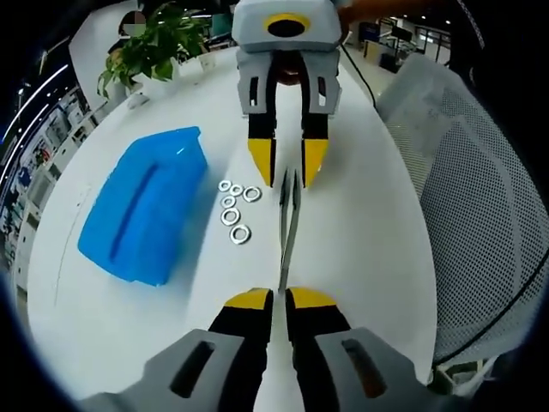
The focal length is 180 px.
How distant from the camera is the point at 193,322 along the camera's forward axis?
0.115 m

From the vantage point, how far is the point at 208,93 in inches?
14.34

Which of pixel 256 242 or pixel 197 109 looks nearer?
pixel 256 242

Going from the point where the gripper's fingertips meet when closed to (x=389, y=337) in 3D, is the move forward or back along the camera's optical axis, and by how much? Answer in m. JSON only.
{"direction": "back", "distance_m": 0.019}

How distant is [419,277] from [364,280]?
5.9cm

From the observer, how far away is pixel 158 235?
125 millimetres

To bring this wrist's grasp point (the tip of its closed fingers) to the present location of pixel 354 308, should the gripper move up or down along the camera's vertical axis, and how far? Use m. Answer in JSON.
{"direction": "down", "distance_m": 0.021}

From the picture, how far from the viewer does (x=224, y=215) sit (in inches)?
6.66

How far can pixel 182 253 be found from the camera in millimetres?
150

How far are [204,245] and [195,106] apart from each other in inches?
13.32

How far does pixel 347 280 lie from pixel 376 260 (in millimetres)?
32

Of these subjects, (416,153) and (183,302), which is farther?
(416,153)

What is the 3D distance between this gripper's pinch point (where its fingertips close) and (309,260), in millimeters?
37

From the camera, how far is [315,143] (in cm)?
14.3

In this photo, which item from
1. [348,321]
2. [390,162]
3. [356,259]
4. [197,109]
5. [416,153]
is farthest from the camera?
[197,109]

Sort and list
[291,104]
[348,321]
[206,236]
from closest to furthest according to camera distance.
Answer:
1. [348,321]
2. [206,236]
3. [291,104]

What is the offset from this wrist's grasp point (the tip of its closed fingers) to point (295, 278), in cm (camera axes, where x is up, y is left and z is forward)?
(0.2, -1.0, 1.9)

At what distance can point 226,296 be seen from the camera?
129 millimetres

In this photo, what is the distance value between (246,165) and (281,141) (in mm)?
60

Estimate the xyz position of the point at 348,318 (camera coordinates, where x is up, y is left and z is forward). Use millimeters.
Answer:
(-86, -54, 113)

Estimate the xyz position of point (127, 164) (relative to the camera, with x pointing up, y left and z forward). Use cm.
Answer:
(5.7, 20.1, 17.4)

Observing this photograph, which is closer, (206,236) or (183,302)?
(183,302)

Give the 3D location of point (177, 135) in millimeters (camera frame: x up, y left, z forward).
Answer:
(84, 118, 177)

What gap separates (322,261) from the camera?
14.0 centimetres

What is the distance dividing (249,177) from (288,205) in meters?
0.057

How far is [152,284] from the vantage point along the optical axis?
4.63 inches
